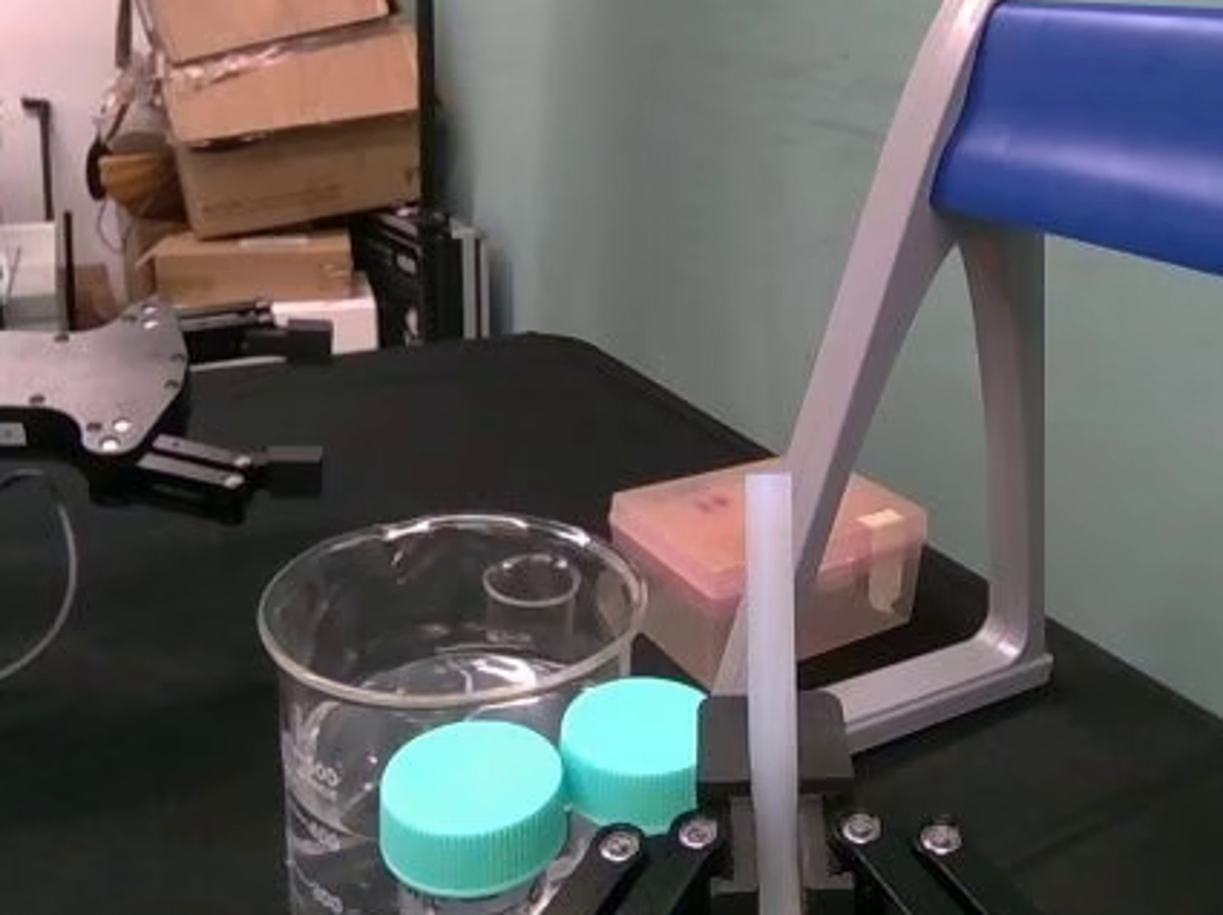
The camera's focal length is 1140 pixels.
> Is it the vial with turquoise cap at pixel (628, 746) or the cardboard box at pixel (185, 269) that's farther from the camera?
The cardboard box
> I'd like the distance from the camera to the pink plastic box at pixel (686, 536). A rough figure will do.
469mm
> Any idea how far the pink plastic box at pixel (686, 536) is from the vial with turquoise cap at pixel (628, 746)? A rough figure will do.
247mm
